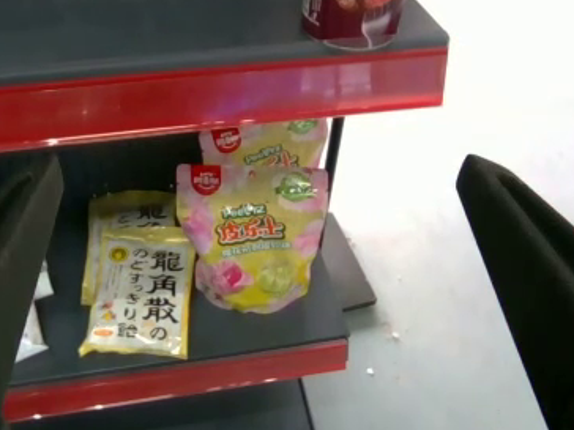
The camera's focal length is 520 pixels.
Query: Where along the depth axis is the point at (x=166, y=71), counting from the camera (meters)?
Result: The point at (x=166, y=71) sits about 0.310 meters away.
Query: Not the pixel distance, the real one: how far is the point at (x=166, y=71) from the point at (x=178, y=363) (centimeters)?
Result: I'd say 42.0 centimeters.
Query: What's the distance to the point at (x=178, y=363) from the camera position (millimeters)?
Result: 629 millimeters from the camera.
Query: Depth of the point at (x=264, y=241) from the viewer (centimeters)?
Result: Looks like 61.7 centimeters.
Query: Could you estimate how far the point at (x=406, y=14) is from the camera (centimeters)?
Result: The depth is 36.5 centimeters.
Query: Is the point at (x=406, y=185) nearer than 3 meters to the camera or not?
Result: yes
